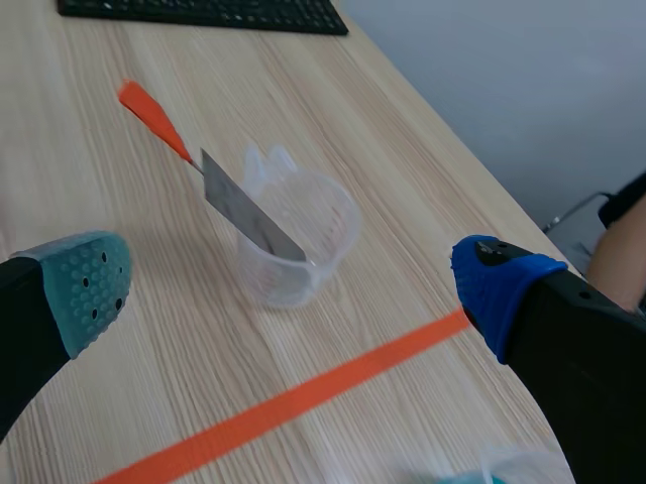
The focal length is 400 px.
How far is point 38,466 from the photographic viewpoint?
22.6 cm

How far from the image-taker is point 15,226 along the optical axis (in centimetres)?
30.3

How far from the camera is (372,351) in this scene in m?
0.34

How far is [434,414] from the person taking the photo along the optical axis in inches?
12.56

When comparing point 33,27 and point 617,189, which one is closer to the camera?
point 33,27

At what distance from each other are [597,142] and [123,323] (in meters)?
0.93

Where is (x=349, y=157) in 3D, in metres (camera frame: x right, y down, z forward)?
(0.025, -0.099, 0.477)

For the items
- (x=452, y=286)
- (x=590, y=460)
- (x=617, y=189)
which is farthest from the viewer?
(x=617, y=189)

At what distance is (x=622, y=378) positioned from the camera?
6.3 cm

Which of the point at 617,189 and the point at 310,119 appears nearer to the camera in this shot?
the point at 310,119

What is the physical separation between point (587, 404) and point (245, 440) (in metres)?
0.25

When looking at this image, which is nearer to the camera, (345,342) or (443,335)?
(345,342)

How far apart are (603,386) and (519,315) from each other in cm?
2.3

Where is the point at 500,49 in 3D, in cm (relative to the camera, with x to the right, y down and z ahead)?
(32.4, -36.1, 74.3)

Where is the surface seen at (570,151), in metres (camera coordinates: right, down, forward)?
(0.527, -0.192, 0.853)

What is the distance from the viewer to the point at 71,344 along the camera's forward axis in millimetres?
89

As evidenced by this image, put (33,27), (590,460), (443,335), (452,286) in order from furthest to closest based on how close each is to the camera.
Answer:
(33,27) > (452,286) > (443,335) > (590,460)

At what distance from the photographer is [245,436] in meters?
0.27

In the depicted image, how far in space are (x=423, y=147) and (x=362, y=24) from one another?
37.6cm

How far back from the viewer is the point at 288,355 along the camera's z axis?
31.1 centimetres

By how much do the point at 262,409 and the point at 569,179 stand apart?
902 mm

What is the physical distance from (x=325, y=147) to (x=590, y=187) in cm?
74.4

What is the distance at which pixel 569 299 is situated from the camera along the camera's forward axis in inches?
2.91
